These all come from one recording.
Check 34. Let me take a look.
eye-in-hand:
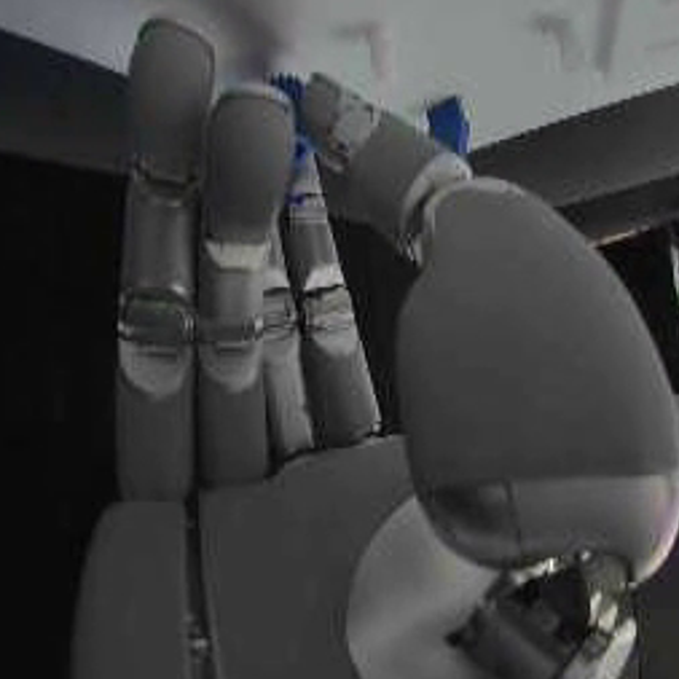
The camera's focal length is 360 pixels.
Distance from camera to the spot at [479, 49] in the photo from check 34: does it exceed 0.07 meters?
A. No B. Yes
B

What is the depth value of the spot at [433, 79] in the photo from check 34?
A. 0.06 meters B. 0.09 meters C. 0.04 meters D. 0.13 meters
D

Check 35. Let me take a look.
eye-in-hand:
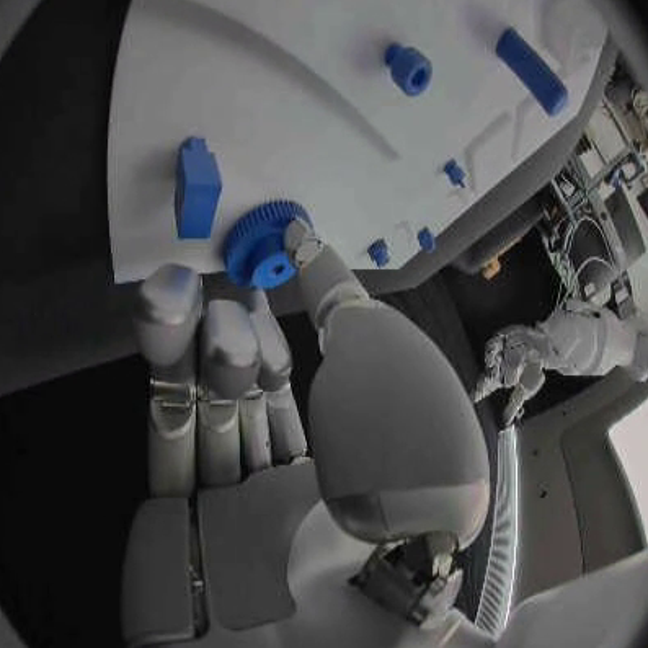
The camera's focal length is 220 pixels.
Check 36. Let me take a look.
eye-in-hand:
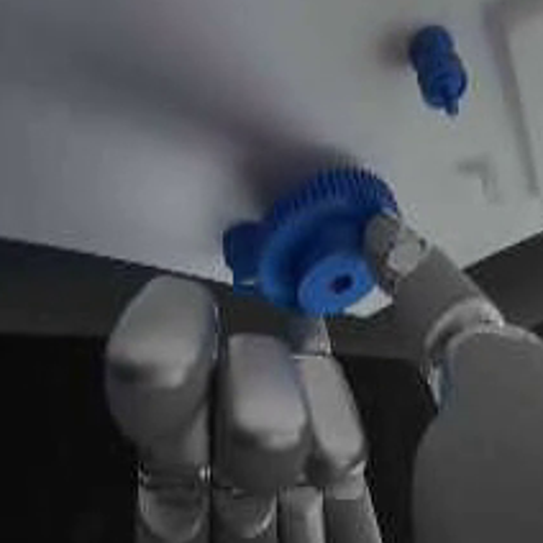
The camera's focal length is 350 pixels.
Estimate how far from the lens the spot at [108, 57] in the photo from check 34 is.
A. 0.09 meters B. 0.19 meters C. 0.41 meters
A

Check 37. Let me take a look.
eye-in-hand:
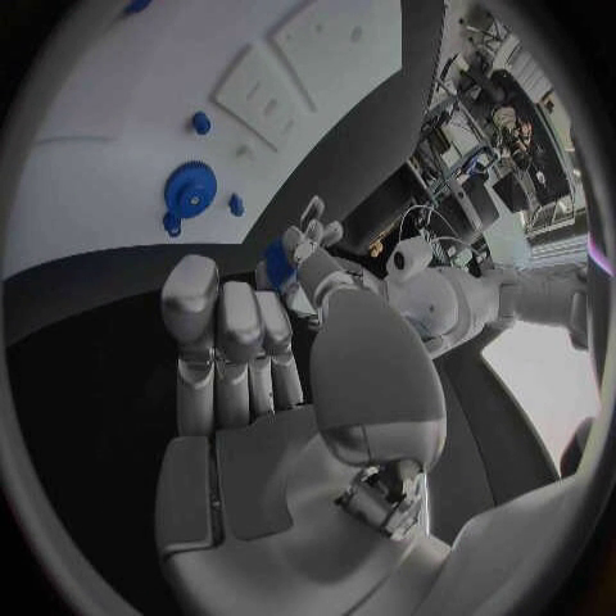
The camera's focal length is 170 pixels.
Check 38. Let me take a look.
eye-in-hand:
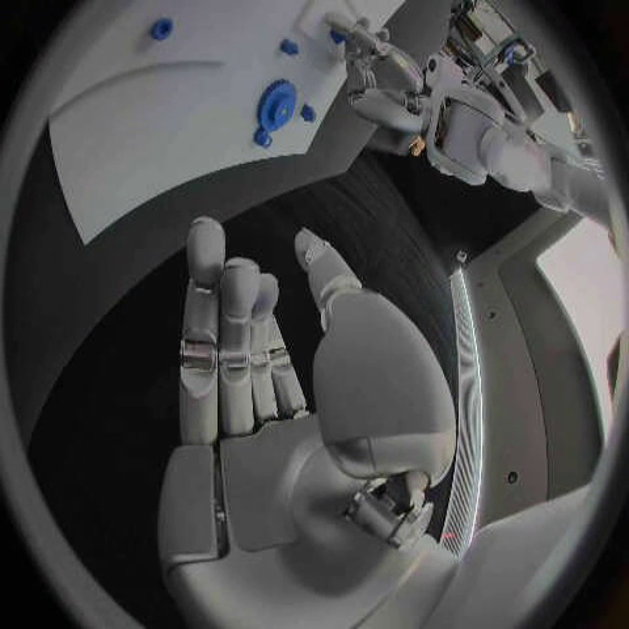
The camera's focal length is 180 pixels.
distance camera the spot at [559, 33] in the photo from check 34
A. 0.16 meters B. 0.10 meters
B

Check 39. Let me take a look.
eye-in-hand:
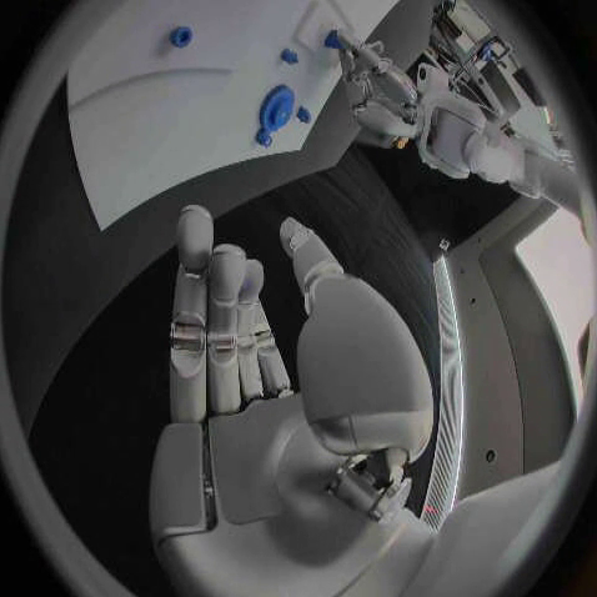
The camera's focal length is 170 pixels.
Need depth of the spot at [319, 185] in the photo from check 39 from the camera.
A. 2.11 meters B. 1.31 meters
B

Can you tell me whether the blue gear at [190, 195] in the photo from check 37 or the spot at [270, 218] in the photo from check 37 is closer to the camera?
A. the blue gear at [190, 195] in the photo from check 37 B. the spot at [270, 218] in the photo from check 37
A

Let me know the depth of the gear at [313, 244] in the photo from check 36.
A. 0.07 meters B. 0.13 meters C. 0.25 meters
B

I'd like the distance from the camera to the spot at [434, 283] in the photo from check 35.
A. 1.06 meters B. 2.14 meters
B

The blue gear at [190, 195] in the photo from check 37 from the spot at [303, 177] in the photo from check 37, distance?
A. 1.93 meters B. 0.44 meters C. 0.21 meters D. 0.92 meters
C

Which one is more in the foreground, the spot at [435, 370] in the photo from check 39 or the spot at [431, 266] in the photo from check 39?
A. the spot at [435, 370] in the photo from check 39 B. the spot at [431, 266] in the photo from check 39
A

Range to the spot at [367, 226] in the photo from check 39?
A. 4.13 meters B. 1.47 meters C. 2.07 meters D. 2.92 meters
B

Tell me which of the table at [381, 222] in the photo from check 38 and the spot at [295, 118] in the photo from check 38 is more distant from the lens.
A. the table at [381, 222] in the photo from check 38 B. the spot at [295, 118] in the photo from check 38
A

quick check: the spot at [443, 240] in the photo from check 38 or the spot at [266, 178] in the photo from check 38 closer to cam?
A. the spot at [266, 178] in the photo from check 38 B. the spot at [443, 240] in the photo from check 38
A

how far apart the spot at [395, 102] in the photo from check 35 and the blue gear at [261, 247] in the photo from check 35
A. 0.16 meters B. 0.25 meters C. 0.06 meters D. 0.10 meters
D

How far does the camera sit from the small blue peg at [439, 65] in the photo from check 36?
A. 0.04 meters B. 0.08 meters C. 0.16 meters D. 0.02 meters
B

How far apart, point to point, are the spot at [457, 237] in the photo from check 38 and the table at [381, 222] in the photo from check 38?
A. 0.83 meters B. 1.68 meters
B

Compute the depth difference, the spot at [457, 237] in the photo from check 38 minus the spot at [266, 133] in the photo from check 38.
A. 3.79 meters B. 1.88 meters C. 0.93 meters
B

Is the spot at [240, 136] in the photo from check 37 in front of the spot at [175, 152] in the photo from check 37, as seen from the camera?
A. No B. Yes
A

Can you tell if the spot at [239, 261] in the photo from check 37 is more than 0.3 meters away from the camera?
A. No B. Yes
B

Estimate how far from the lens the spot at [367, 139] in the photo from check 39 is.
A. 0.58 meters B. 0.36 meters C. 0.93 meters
C

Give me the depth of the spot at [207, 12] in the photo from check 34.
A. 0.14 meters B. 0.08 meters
B

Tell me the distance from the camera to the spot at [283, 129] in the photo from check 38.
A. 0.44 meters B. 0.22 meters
B

